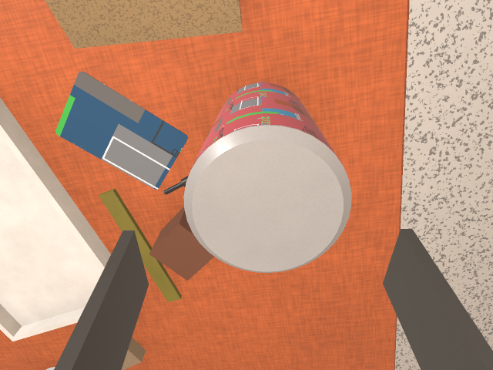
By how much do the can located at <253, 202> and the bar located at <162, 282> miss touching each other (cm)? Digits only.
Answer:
10
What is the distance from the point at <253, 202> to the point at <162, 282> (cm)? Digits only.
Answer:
21
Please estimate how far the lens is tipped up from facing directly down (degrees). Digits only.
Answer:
25
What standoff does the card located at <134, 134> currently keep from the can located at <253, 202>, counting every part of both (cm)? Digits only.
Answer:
2
